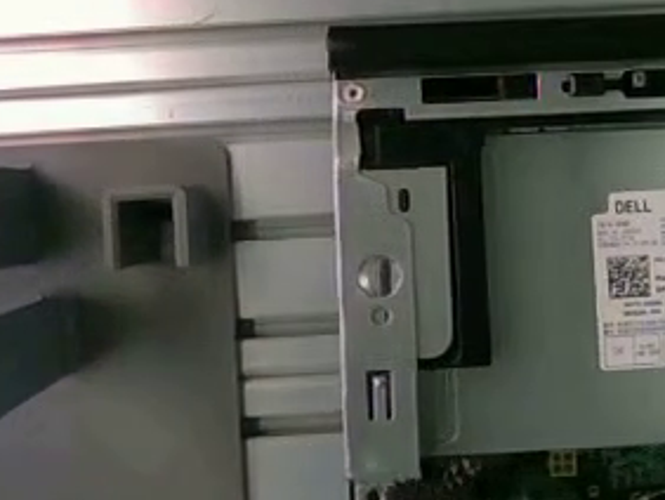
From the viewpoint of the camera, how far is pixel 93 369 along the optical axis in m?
0.381

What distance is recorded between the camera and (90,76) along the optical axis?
0.379 meters

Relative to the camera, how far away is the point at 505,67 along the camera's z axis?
20.9cm

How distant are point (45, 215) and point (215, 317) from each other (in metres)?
0.079

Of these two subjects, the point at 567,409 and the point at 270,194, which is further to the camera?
the point at 270,194

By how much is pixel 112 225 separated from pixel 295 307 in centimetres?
8.5

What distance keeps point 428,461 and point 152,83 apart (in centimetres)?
21.4

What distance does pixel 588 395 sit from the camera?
0.735 feet

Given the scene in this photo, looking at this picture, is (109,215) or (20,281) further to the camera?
(20,281)

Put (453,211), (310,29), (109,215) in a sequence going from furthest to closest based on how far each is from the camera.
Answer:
(310,29), (109,215), (453,211)

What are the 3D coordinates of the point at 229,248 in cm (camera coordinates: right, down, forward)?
(-4.1, -0.1, 37.7)

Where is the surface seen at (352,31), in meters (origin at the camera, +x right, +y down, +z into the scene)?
(0.005, -0.049, 0.206)

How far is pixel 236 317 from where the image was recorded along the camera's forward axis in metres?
0.382

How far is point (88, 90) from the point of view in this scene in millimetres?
379

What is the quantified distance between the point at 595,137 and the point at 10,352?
0.197 metres

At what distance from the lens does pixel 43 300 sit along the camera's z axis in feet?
1.190

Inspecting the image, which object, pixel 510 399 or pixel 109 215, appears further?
pixel 109 215

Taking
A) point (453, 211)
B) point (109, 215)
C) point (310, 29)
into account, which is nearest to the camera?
point (453, 211)

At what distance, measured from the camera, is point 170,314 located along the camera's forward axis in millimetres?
379

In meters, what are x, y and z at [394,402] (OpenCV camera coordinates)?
(0.014, 0.034, 0.213)

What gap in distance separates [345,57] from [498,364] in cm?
8.1

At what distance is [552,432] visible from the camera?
225 millimetres

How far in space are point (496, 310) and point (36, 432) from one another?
231 mm
